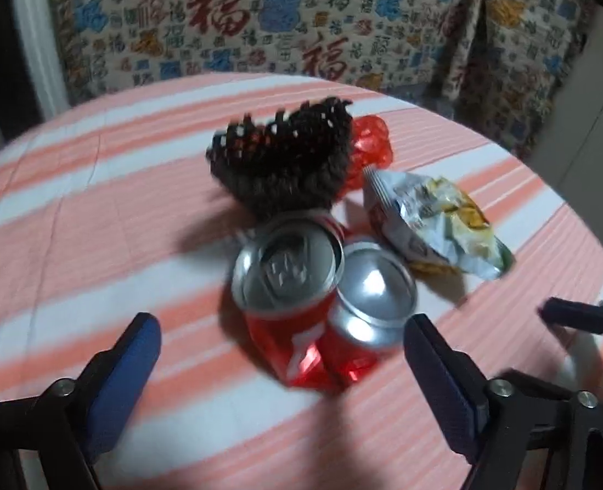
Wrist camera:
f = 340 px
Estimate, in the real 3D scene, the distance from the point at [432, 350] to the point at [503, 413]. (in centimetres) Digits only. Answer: 3.2
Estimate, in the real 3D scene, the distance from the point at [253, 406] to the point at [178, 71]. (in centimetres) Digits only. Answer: 65.3
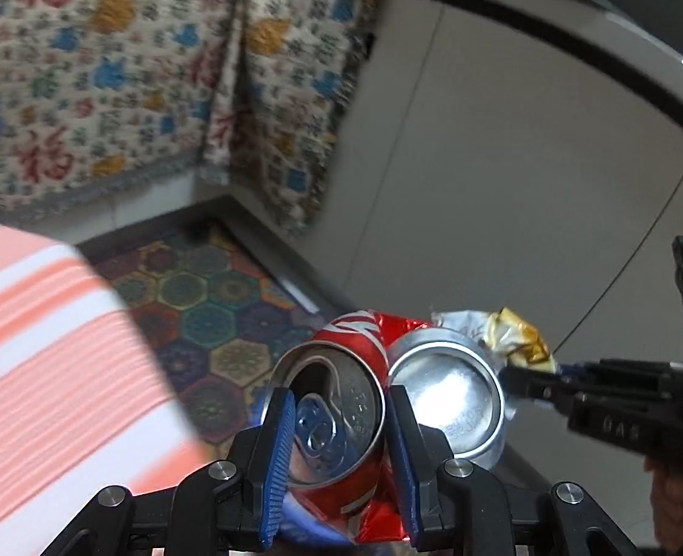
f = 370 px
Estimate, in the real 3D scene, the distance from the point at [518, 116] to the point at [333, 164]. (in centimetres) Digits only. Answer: 38.1
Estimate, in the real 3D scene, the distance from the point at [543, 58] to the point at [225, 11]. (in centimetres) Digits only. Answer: 62.8
